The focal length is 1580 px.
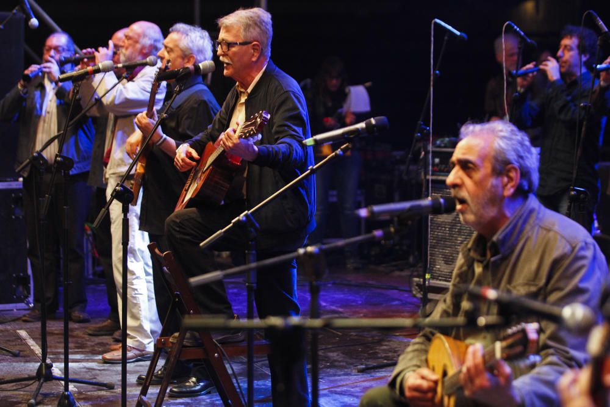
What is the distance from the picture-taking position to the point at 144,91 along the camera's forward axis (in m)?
9.73

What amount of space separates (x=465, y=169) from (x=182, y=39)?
151 inches

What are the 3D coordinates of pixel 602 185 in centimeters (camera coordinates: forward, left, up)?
(1200, -227, 14)

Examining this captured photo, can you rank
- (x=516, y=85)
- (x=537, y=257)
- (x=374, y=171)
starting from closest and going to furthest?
1. (x=537, y=257)
2. (x=516, y=85)
3. (x=374, y=171)

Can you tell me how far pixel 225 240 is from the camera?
285 inches

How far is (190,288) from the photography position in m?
7.27

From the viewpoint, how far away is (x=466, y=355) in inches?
193

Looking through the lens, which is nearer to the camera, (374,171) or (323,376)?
(323,376)

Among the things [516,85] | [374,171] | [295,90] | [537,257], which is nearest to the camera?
[537,257]

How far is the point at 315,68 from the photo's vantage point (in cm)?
2158

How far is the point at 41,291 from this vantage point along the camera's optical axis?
8.53 metres

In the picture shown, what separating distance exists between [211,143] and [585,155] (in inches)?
166

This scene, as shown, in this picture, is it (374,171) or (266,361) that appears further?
(374,171)

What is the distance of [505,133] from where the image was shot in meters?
5.60

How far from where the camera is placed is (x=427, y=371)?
5305mm

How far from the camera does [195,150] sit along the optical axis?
8.15 metres

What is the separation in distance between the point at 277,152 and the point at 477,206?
1469 millimetres

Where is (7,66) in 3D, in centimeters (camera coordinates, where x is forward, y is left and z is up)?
(1332, 252, 115)

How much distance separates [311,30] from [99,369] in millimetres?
12610

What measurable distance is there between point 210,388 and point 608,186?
14.2 ft

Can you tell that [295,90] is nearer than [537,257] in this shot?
No

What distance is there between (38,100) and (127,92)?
3221mm

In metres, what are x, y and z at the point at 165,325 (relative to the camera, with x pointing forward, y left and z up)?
(7.24, 0.64, -0.56)
